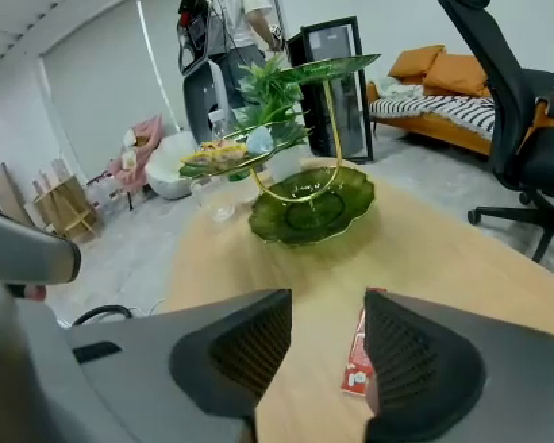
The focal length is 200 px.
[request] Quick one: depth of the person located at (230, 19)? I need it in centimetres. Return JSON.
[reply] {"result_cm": 80.2}
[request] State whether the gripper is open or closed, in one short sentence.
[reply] The gripper is open.
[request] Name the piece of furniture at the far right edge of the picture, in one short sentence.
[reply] It is a black office chair.
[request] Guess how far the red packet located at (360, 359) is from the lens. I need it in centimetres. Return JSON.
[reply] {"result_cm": 17.6}
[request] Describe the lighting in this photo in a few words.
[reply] Bright and fairly even.
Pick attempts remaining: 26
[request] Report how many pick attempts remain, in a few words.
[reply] 26 pick attempts
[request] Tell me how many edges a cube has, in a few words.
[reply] 12 edges
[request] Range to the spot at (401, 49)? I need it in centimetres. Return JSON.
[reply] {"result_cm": 143.7}
